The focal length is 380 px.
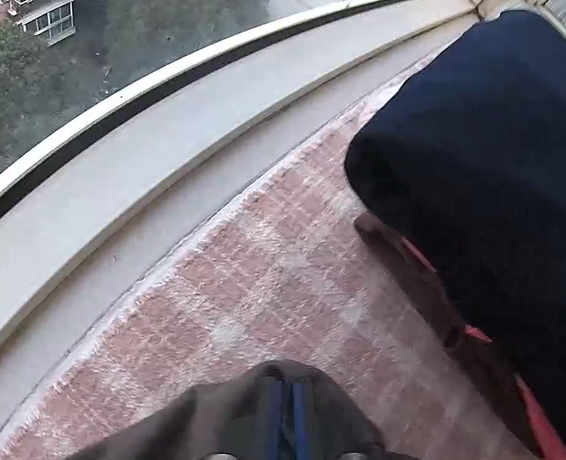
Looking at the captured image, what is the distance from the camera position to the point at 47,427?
0.117m

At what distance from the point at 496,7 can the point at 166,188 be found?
23.52 inches

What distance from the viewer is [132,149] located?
0.178 metres

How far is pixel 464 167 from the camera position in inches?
4.71

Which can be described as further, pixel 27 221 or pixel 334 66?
pixel 334 66

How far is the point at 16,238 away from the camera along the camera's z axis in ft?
0.458

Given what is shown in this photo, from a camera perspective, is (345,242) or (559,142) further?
(345,242)

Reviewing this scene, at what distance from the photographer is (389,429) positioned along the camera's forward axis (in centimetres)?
16.4

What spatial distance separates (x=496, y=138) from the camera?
0.120m

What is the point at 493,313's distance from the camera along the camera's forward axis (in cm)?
12.9

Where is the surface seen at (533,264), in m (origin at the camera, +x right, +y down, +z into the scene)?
(0.089, 0.009, 0.112)

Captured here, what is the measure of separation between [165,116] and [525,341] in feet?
0.666

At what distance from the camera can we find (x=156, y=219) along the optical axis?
174mm

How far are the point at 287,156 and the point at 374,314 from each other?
0.102 meters

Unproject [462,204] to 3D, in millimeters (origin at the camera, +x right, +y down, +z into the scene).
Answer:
(63, -11, 122)

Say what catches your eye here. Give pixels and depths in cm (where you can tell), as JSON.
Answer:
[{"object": "pink mat", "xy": [269, 280], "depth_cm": 18.0}, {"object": "curved window", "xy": [7, 58]}]

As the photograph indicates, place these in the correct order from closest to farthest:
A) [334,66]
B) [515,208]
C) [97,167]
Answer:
[515,208], [97,167], [334,66]

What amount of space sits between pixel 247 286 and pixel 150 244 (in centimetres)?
5.0
